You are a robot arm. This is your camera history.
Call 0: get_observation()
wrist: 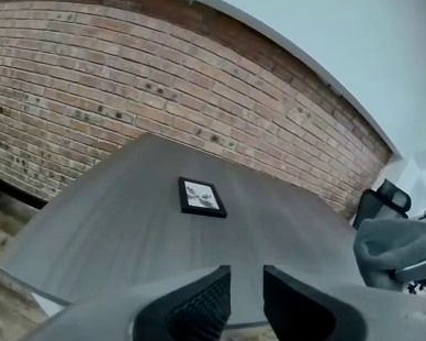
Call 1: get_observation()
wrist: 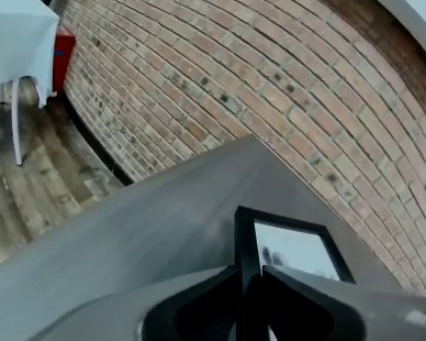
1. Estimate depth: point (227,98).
62.0 cm
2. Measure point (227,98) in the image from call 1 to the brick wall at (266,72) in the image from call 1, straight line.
17.1 cm
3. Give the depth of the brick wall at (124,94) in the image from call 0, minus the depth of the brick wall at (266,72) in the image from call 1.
27.0 cm
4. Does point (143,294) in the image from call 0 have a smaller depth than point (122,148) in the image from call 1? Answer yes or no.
yes
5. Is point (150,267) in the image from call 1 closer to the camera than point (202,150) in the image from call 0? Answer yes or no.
yes
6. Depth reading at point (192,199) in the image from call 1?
21.4 cm
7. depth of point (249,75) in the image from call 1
56.0 cm
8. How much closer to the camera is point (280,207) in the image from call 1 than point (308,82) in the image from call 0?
49.7 cm
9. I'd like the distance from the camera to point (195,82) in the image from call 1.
66.0 cm
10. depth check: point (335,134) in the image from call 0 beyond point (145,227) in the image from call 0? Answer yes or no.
yes
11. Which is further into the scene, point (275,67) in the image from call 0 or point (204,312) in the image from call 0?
point (275,67) in the image from call 0
